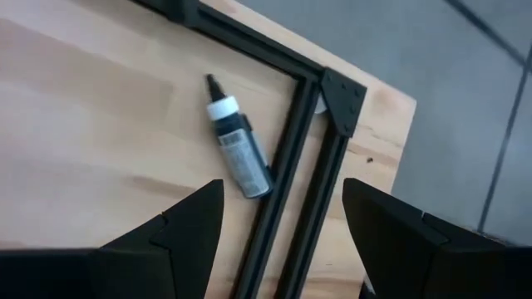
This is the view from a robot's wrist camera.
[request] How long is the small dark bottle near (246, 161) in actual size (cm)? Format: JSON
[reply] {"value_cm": 12.4}
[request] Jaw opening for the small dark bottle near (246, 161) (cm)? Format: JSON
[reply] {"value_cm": 3.2}
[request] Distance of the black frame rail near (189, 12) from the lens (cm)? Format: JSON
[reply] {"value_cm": 22.0}
